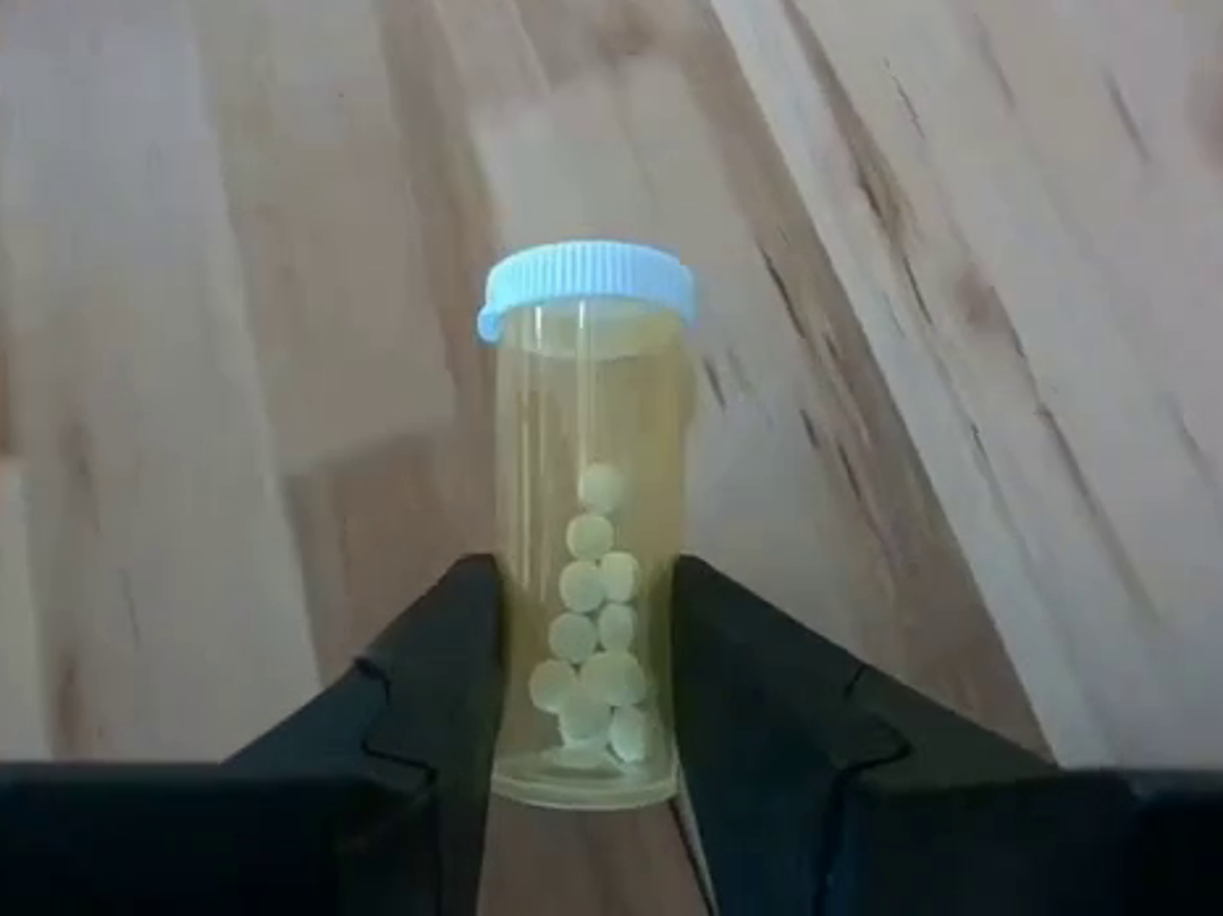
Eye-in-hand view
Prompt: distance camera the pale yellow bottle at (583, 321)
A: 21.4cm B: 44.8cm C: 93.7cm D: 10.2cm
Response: D: 10.2cm

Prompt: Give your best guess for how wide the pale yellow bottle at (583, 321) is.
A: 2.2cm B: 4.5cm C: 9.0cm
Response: A: 2.2cm

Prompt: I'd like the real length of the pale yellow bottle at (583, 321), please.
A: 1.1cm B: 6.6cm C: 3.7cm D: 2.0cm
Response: B: 6.6cm

